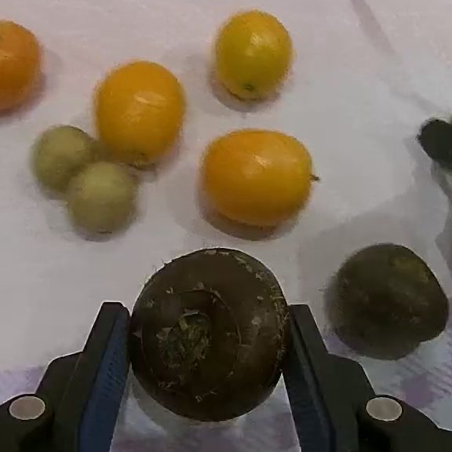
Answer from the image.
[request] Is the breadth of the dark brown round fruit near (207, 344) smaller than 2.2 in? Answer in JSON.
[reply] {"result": true}
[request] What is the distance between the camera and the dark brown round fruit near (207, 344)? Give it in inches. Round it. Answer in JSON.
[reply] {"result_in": 4}
